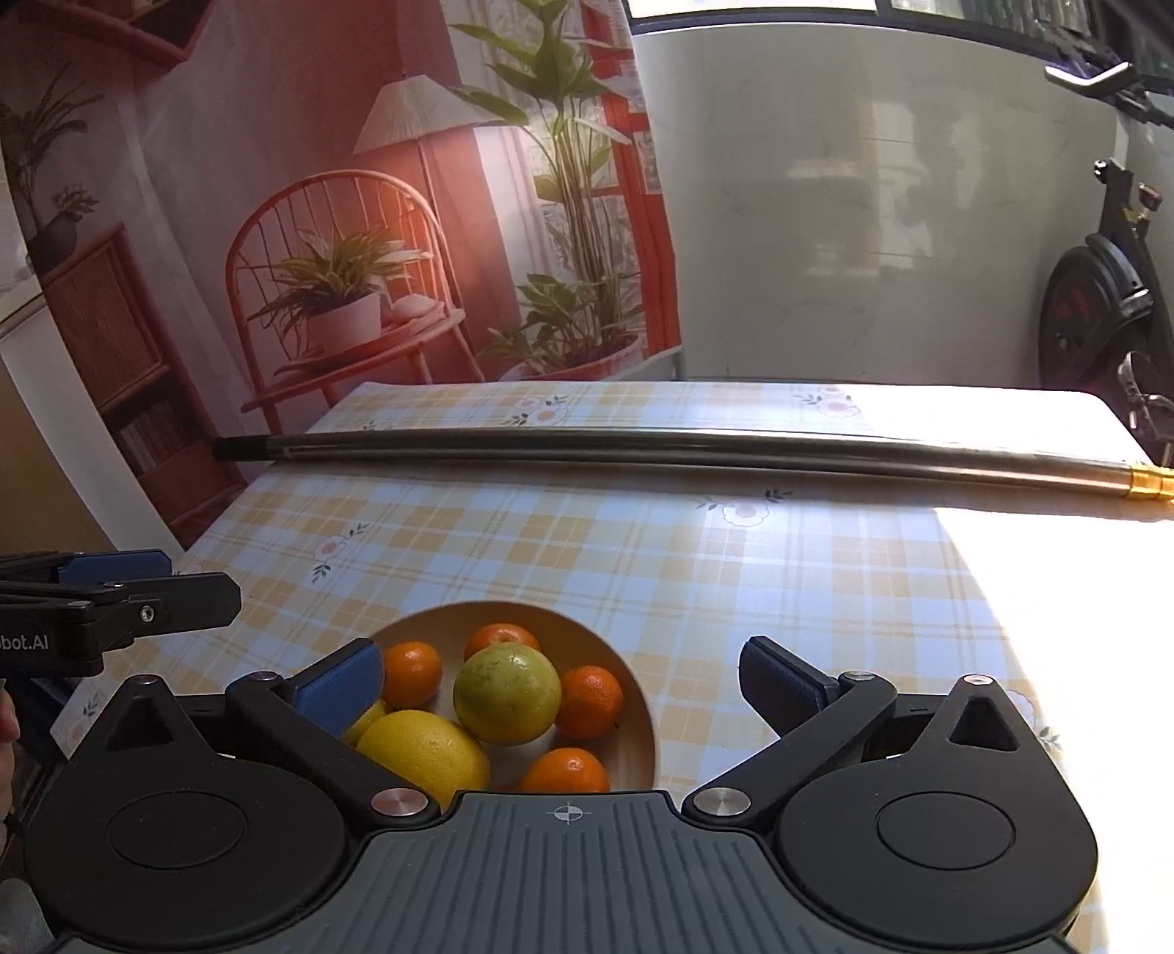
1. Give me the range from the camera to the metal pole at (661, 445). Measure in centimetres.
40.3 cm or so.
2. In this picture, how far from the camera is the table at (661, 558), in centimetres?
Depth: 34.5 cm.
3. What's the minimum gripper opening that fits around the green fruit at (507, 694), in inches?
Approximately 1.9 in.
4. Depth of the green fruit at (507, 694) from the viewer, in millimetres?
Around 222 mm.
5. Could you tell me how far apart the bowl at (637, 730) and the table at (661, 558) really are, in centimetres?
I get 13.2 cm.
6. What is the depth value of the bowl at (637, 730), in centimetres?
The camera is 23.7 cm from the bowl at (637, 730).
